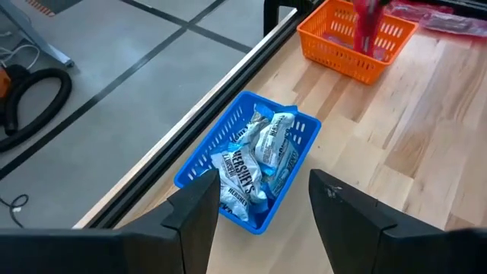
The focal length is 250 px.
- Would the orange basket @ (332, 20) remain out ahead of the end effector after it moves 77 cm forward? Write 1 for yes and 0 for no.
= 0
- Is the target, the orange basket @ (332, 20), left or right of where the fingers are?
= right
